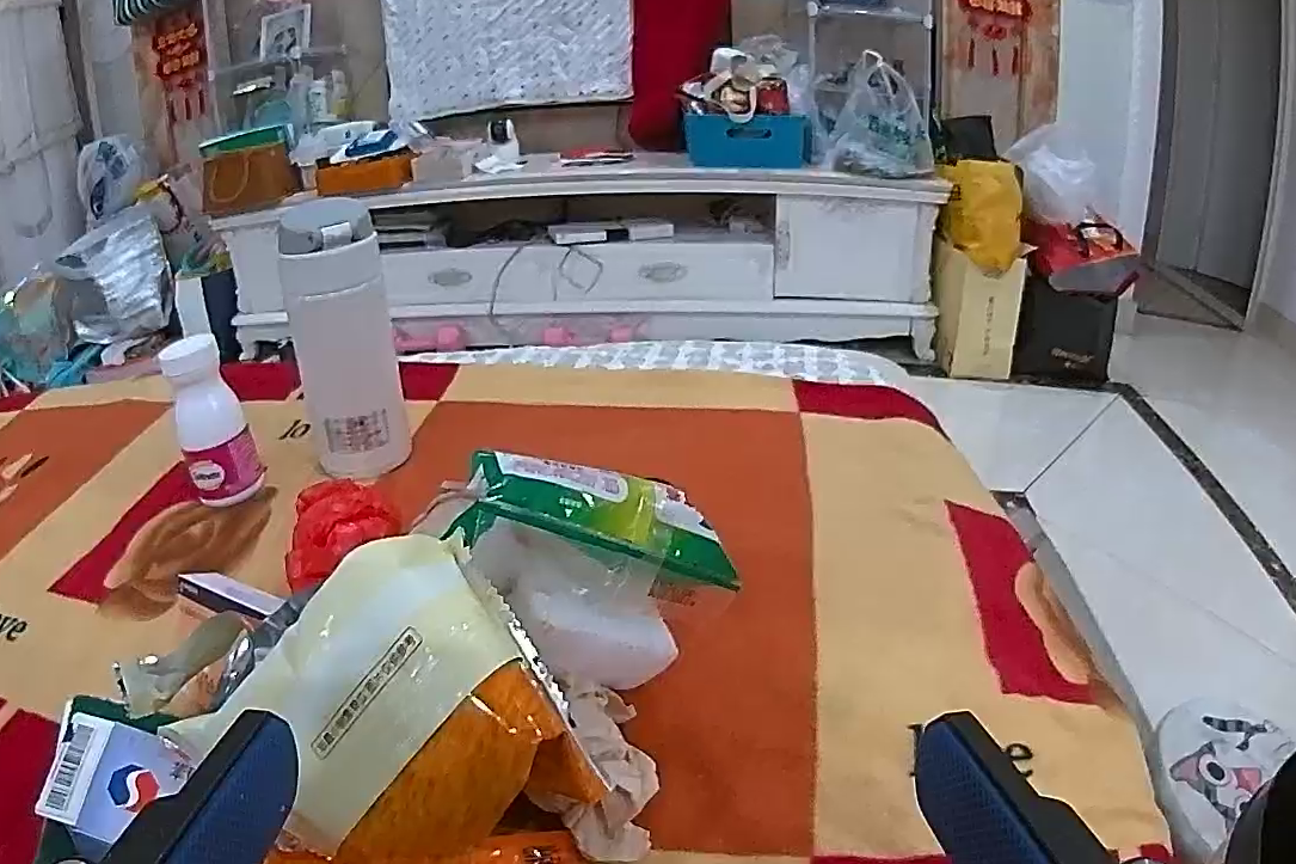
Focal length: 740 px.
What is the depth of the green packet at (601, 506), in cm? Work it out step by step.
Physical size ≈ 3.0 cm
Endpoints: (591, 556), (609, 471)
Size in pixels = √((609 − 591)² + (556 − 471)²) = 87 px
Depth = focal length × physical size / size in pixels = 740 × 3.0 / 87 = 25.5 cm
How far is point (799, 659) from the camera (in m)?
0.308
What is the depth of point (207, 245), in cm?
195.5
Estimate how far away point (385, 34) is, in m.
1.771
